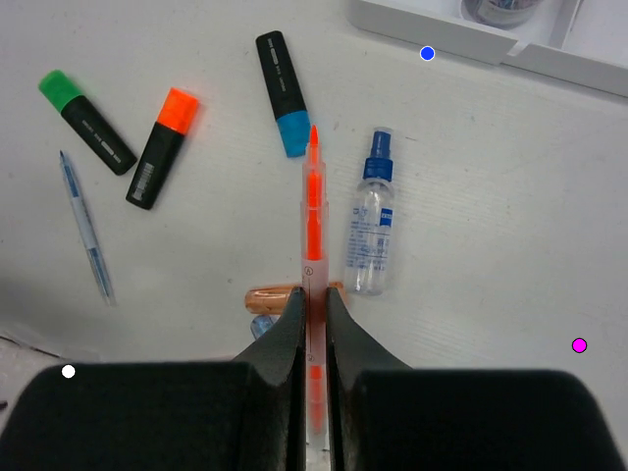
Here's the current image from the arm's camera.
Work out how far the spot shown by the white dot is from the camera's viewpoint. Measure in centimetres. 3.4 cm.
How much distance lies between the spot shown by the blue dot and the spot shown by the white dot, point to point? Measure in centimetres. 34.6 cm.
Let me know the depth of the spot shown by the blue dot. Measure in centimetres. 31.6 cm.
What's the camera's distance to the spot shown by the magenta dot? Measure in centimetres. 30.8 cm.
